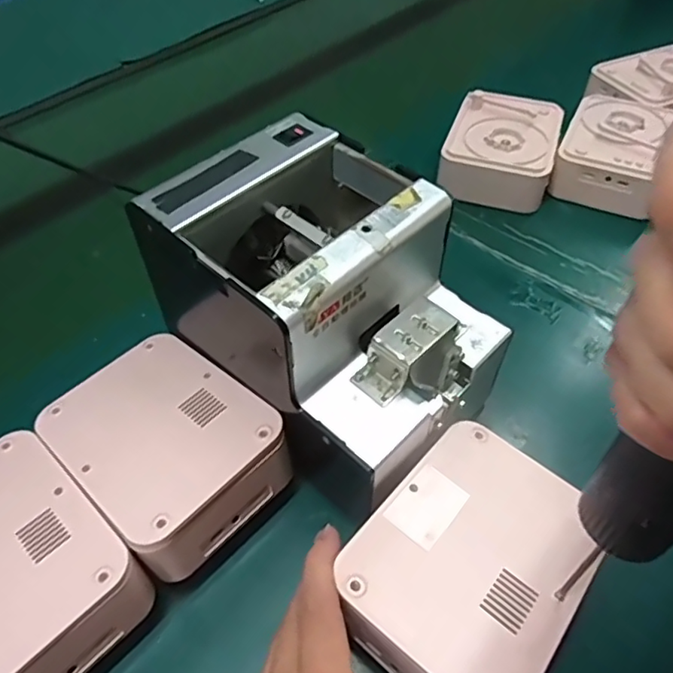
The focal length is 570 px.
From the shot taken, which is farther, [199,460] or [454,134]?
[454,134]

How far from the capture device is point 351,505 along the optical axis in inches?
13.23

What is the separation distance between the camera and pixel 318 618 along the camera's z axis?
0.804ft

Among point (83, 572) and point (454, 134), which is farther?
point (454, 134)

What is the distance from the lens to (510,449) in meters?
0.318

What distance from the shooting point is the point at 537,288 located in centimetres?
45.8

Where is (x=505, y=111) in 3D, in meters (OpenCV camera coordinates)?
(0.161, -0.214, 0.542)

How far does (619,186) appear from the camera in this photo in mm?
497

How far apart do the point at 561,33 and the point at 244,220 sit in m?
0.827

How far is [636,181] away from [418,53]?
17.29 inches

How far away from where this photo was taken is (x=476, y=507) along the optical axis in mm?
292

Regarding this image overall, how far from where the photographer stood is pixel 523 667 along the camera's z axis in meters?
0.242

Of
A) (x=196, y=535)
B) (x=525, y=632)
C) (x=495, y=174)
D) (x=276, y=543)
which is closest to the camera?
(x=525, y=632)

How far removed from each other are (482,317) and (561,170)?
0.830 ft

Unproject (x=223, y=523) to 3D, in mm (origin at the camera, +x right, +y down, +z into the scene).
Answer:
(-61, 101, 308)

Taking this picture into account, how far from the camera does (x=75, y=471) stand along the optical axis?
0.998 feet

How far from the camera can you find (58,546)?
0.276 meters

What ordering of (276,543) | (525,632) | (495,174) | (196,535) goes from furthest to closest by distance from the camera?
(495,174) → (276,543) → (196,535) → (525,632)

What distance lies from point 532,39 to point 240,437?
2.867ft

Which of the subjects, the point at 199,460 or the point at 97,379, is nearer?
the point at 199,460

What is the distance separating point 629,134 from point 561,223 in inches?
4.16

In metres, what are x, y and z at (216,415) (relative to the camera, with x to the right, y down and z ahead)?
(-0.068, 0.044, 0.321)

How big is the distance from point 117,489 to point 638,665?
328mm
